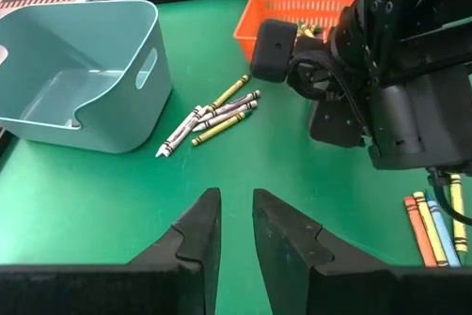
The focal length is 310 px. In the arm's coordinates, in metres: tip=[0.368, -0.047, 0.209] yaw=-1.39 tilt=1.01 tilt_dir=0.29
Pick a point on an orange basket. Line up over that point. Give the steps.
Orange basket: pixel (314, 7)
Where the gripper would land: (264, 309)
Error right in the image ≈ 0.119 m
Error up in the image ≈ 0.387 m
Image right, in the arm's axes = (cos(yaw), sin(yaw)) = (cos(-1.39), sin(-1.39)) = (0.180, -0.984)
Image up, in the arm's axes = (-sin(yaw), cos(yaw)) = (0.984, 0.180)
Move = error right × image right + error up × image up = 0.119 × (0.180, -0.984) + 0.387 × (0.984, 0.180) = (0.402, -0.047) m
Target = tip + move = (0.368, -0.047) + (0.402, -0.047) = (0.770, -0.094) m
Distance to move = √(0.402² + (-0.047)²) = 0.405 m
Lined up to begin with (within 0.02 m)? 0.405 ≥ 0.02, so no
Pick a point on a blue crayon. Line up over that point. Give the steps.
Blue crayon: pixel (439, 224)
Where the gripper would land: (264, 309)
Error right in the image ≈ 0.167 m
Error up in the image ≈ 0.061 m
Image right, in the arm's axes = (cos(yaw), sin(yaw)) = (cos(-1.39), sin(-1.39)) = (0.180, -0.984)
Image up, in the arm's axes = (-sin(yaw), cos(yaw)) = (0.984, 0.180)
Move = error right × image right + error up × image up = 0.167 × (0.180, -0.984) + 0.061 × (0.984, 0.180) = (0.090, -0.153) m
Target = tip + move = (0.368, -0.047) + (0.090, -0.153) = (0.458, -0.200) m
Distance to move = √(0.090² + (-0.153)²) = 0.178 m
Lined up to begin with (within 0.02 m)? 0.178 ≥ 0.02, so no
